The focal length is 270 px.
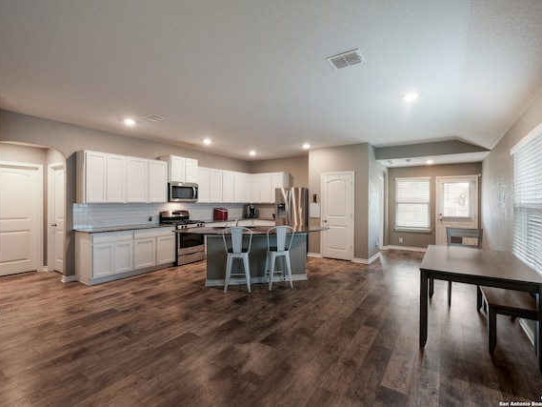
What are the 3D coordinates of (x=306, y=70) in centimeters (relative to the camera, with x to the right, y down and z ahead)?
(34, -129, 262)

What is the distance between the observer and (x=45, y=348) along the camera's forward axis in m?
2.49

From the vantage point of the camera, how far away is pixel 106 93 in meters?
3.26

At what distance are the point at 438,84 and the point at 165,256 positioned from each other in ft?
16.9

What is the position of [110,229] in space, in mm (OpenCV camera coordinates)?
(-2719, 438, 4681)

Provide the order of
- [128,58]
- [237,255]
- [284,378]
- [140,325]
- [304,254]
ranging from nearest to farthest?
[284,378]
[128,58]
[140,325]
[237,255]
[304,254]

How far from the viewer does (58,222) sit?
5104mm

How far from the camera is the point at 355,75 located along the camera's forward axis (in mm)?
2712

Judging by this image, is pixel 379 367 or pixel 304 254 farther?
pixel 304 254

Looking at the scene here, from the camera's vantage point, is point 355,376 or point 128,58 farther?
point 128,58

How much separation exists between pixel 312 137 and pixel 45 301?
16.1 feet

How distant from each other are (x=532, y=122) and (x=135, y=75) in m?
4.00

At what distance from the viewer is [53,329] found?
2862 millimetres

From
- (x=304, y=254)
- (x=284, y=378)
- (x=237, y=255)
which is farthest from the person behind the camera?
(x=304, y=254)

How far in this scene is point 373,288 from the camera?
13.6ft

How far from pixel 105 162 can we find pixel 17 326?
2.67 metres

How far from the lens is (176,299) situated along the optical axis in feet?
12.1

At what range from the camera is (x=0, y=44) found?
2.26 m

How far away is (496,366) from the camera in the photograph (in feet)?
7.05

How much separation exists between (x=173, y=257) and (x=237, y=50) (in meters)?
4.37

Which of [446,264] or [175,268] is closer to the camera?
[446,264]

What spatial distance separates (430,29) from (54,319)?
4557 millimetres

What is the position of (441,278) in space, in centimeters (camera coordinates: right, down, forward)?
(148, 65, 233)
